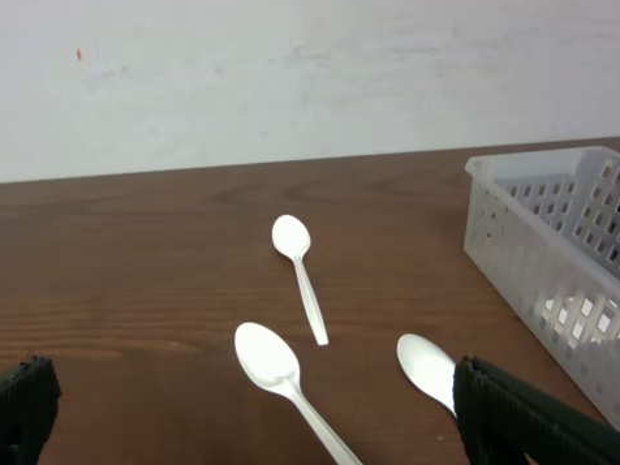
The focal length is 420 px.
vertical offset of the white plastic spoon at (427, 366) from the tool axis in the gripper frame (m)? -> down by 0.137
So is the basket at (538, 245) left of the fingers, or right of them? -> right
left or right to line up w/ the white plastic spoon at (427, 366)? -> right
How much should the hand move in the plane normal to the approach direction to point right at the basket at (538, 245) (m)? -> right by 0.198 and down by 0.063
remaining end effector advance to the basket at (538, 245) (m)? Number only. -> 0.183
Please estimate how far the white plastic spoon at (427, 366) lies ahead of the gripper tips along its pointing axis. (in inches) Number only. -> 5.8
